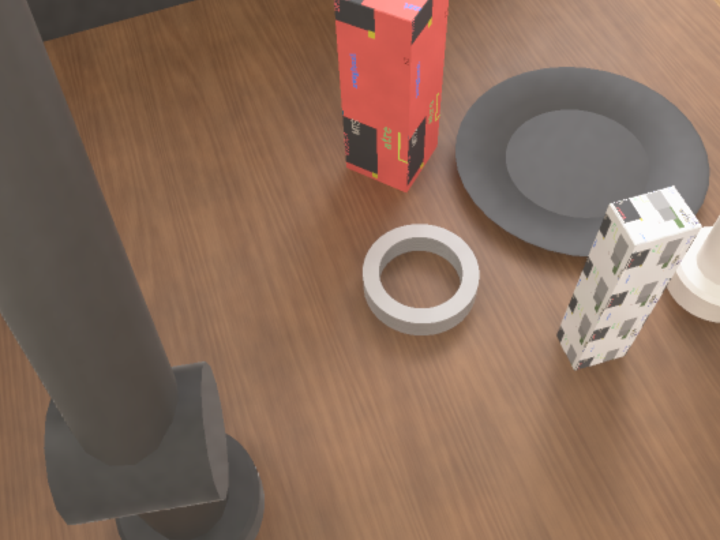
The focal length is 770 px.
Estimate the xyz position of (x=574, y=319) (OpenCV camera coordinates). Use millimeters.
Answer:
(175, 40, 643)

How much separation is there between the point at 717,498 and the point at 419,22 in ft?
1.434

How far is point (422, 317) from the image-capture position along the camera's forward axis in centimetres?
68.1

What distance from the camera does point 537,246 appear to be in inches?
28.55

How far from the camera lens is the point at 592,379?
0.673m

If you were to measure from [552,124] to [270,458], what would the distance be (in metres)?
0.450

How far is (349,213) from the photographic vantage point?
2.528 ft

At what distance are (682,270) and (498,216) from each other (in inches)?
6.55

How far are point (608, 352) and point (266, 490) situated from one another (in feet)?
1.008

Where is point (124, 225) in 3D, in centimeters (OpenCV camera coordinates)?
(-24.1, -4.5, 77.2)

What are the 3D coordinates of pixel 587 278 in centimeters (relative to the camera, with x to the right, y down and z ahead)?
(17.2, 0.6, 59.5)

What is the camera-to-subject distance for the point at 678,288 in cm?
69.4

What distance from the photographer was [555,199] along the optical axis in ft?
2.513

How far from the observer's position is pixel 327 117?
0.838 metres

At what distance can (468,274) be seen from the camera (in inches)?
27.64

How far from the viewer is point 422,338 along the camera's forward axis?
0.697 metres
